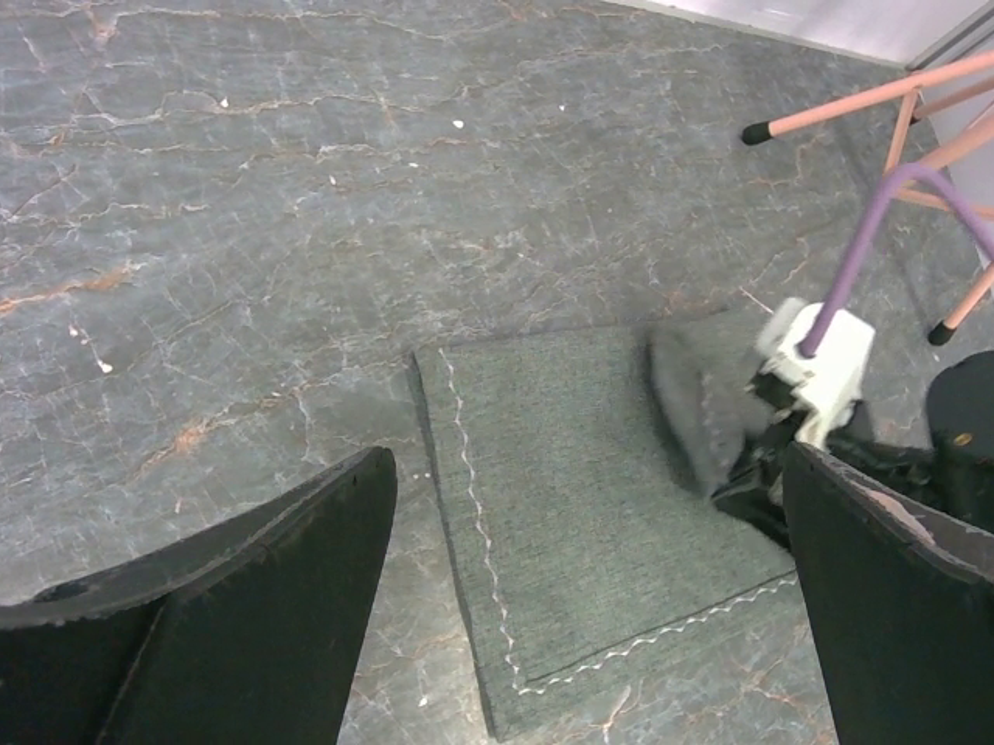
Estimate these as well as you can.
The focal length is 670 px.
Measured sideways from the fingers, the position of the pale stitching at <750, 596> is 12 centimeters to the right.
In the gripper's forward direction, the gap from the tips to the pale stitching at <750, 596> measures 11 centimeters.
From the end effector fingertips to the dark grey stitched cloth napkin at <614, 575> it is 34 centimeters.
